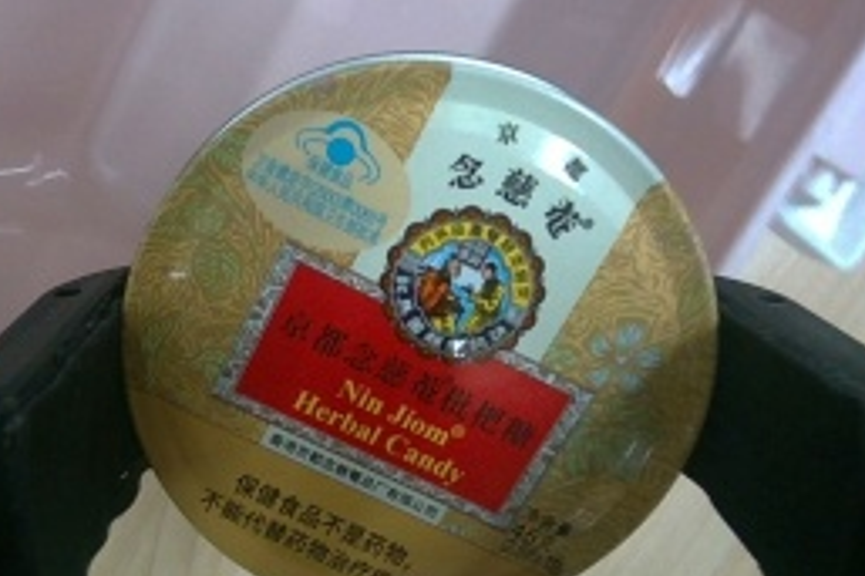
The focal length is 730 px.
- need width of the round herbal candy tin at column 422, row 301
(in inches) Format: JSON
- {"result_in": 2.7}
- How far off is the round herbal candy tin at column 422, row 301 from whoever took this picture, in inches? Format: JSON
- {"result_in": 3.2}
